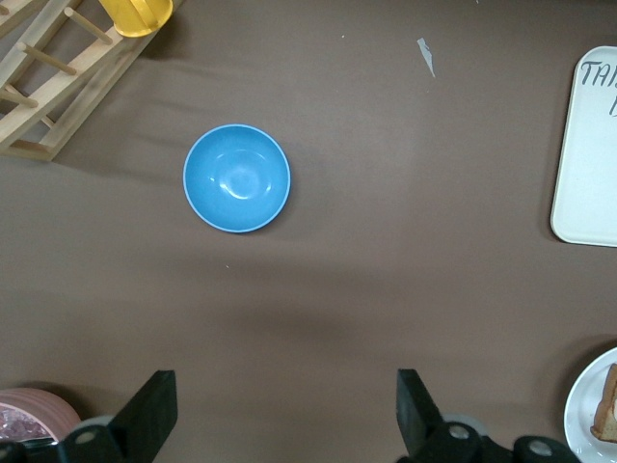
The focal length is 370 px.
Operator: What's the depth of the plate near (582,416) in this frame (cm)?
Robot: 55.0 cm
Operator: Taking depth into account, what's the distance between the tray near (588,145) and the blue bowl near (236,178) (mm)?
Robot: 487 mm
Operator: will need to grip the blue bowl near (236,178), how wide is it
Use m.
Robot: 0.134 m
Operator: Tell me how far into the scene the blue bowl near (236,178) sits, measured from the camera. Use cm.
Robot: 50.3 cm
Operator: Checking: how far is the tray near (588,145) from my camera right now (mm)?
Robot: 512 mm
